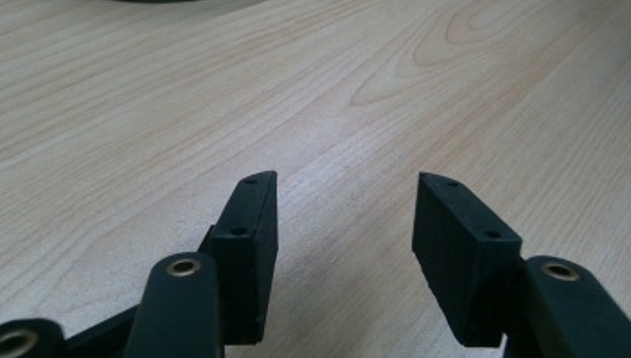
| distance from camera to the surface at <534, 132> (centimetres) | 17.0 |
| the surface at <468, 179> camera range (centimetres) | 15.0 |
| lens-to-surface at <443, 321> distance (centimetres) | 11.6 |
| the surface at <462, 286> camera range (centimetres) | 7.6 |
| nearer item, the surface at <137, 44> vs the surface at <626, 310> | surface at <626, 310> |
